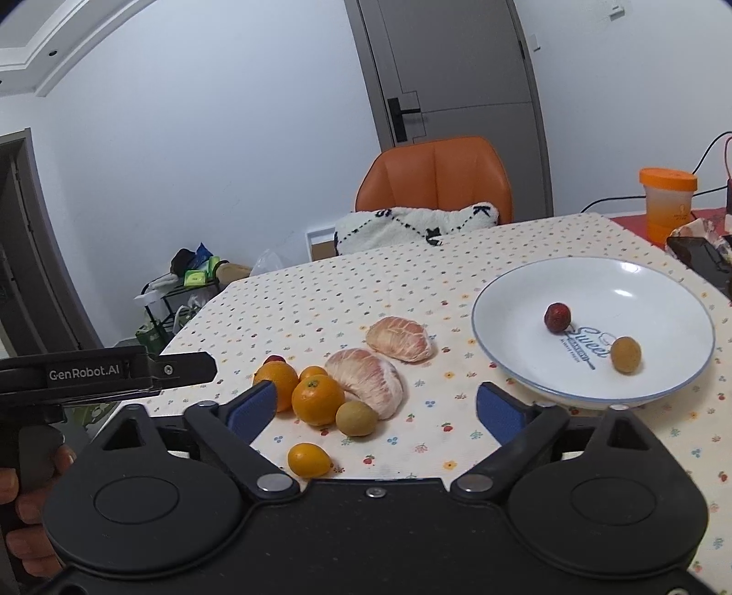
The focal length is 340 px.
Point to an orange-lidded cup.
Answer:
(666,202)

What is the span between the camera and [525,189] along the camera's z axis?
1676 millimetres

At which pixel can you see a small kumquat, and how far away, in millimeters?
(309, 460), 195 millimeters

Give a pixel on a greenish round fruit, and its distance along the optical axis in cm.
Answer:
[356, 418], 22.1 cm

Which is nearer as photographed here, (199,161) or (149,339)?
(199,161)

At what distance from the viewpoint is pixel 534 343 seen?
262 millimetres

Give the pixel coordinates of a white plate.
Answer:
(506,363)

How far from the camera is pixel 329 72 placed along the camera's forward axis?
4.747 feet

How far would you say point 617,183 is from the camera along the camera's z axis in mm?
1020

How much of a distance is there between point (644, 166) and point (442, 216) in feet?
2.512

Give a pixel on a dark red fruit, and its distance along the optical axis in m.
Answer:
[557,317], 0.256 m

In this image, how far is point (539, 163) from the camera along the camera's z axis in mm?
1603

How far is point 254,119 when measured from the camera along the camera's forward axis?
1556 millimetres

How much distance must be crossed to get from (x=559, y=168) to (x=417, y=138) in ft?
2.478

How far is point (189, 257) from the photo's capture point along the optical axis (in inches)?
70.42

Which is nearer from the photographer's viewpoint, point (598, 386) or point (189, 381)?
point (189, 381)

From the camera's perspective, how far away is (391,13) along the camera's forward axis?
1275mm

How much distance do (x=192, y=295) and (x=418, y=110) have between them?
162.5cm

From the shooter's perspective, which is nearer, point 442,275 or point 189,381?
point 189,381

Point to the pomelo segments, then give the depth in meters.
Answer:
[371,382], 0.256 meters

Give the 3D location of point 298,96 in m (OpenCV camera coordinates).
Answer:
(-0.404, -1.064, 1.507)

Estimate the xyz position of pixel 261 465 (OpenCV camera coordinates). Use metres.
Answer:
(-0.023, 0.033, 0.061)

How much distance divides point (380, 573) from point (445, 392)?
0.220 m
